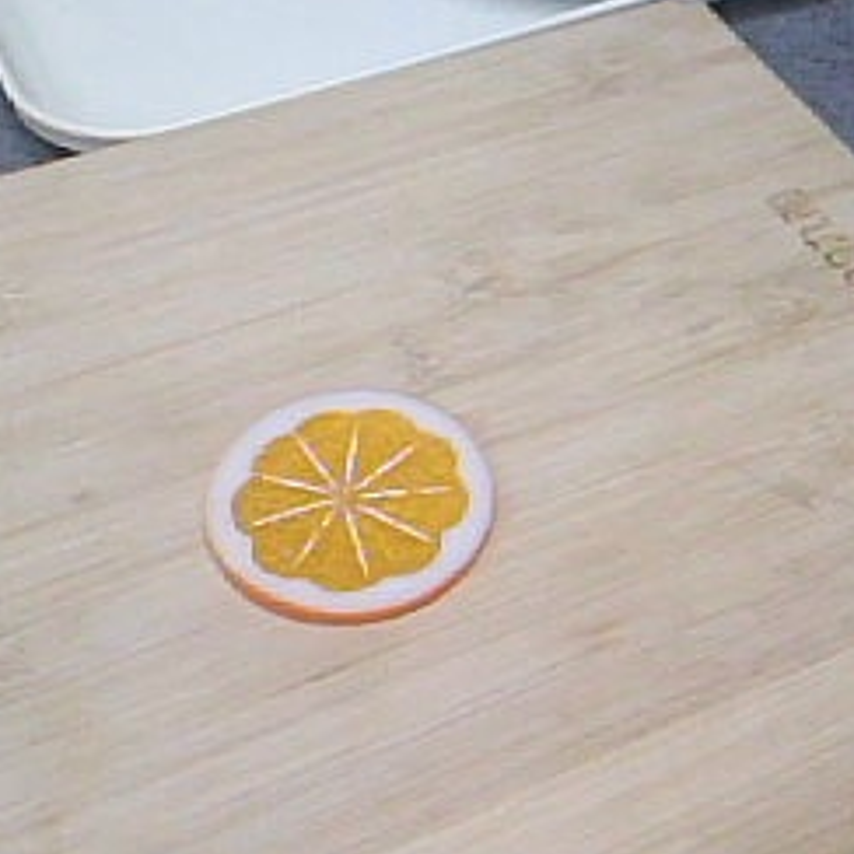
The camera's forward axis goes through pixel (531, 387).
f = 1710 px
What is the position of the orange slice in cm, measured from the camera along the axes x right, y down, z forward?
-3.7, 2.5, 33.9
